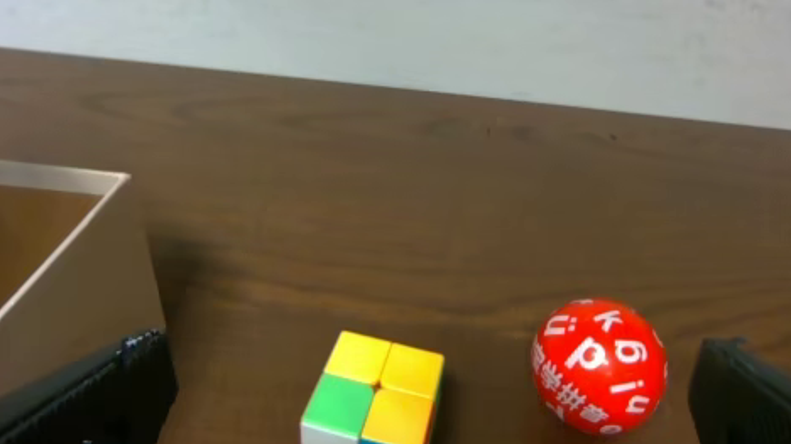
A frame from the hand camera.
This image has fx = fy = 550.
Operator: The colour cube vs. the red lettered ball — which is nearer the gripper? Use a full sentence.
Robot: Relative to the fingertips, the closer of the colour cube and the red lettered ball is the colour cube.
